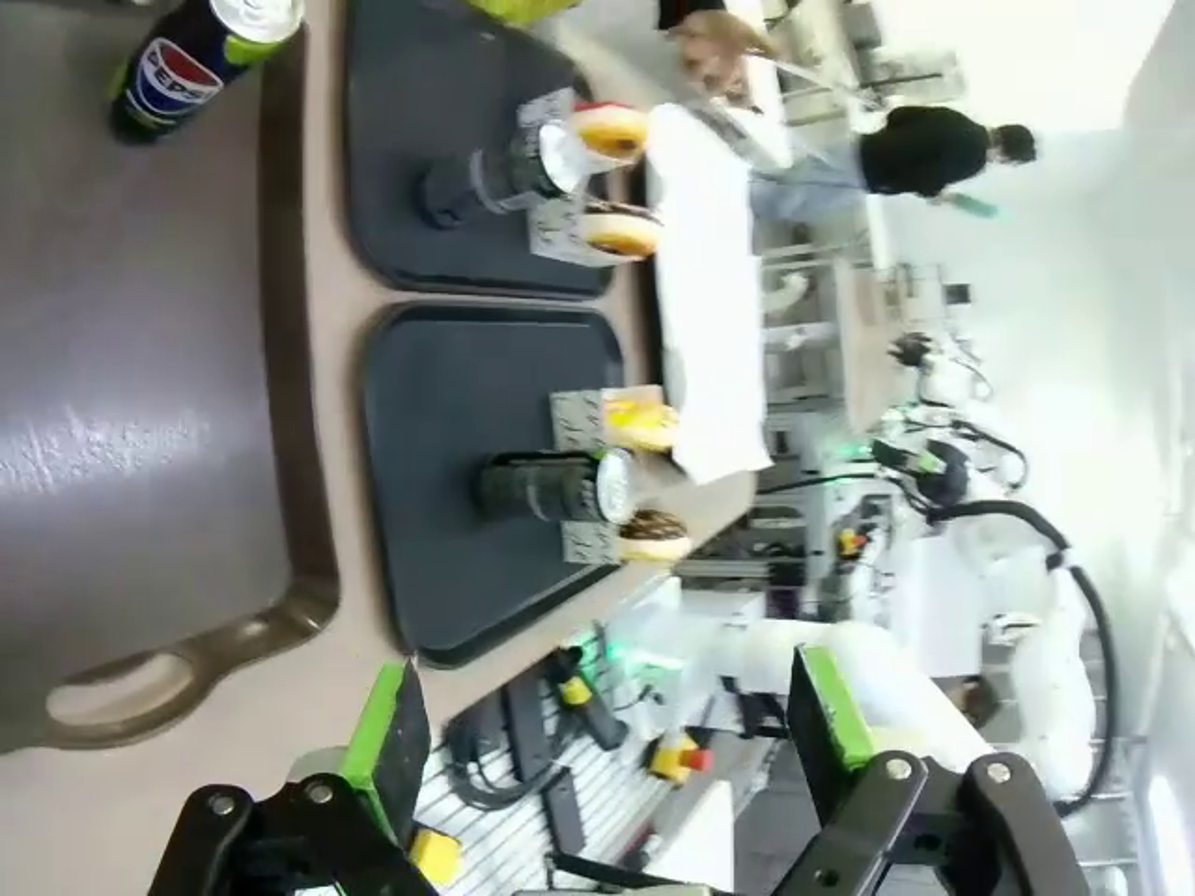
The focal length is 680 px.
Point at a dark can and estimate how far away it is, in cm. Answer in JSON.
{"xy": [562, 486], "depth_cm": 45.3}
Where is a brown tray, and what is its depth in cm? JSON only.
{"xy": [168, 531], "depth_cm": 30.0}
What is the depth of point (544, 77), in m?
0.588
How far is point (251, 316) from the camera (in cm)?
34.4
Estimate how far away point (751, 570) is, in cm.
272.8
